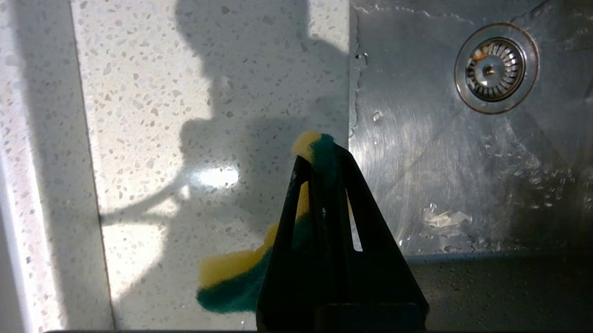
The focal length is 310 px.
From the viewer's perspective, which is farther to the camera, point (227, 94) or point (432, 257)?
point (432, 257)

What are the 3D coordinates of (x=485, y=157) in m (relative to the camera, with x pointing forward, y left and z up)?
(0.426, -0.263, 0.012)

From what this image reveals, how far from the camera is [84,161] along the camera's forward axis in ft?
0.589

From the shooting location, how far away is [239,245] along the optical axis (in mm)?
199

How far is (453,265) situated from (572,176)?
0.223 m

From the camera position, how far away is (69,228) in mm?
163

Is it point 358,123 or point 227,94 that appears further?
point 358,123

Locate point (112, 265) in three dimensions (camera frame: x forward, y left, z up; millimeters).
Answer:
(196, 120, -65)

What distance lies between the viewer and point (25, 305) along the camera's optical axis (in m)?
0.151

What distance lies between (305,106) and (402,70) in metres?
0.259

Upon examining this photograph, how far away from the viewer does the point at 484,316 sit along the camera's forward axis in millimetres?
362

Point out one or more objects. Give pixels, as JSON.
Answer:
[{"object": "green-and-yellow sponge", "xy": [233, 278]}]

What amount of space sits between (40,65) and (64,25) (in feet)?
0.106

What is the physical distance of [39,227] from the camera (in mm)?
147

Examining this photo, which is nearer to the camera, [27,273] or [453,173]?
[27,273]

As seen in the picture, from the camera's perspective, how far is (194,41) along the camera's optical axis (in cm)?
17.8

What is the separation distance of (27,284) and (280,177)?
141 millimetres

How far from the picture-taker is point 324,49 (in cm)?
18.2
